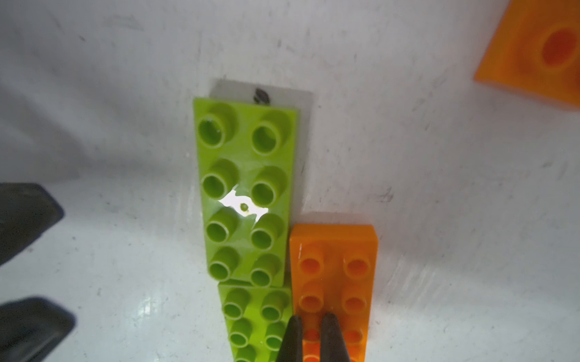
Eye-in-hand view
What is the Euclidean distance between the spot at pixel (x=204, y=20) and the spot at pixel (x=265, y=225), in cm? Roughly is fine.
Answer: 6
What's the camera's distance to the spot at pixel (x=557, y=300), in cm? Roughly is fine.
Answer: 9
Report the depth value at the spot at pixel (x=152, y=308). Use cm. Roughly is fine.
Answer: 12
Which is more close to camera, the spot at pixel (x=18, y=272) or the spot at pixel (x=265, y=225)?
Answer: spot at pixel (x=265, y=225)
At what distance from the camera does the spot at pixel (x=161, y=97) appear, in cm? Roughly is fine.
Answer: 8
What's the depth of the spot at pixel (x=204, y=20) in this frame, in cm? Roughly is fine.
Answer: 7
